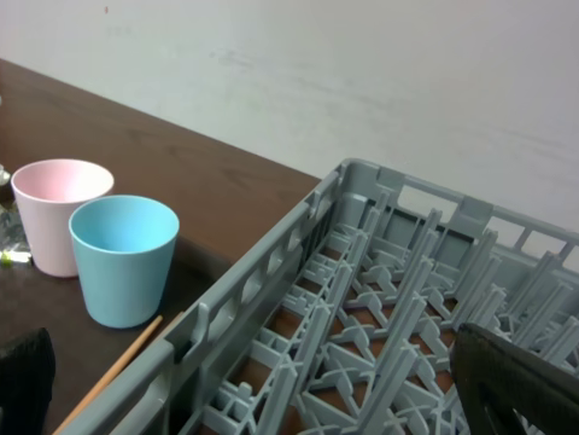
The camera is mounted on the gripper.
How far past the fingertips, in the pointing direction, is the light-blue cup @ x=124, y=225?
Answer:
It's 21.2 cm.
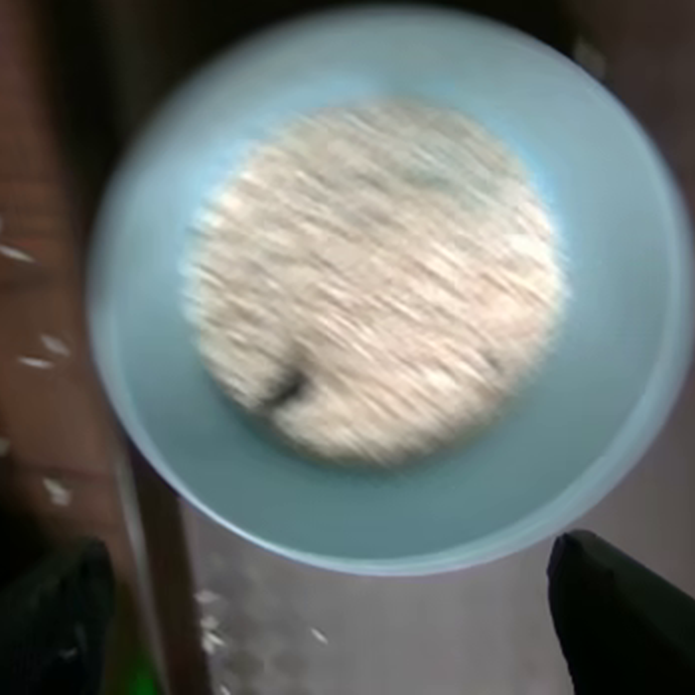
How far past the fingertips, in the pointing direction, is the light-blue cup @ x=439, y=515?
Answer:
It's 5.9 cm.
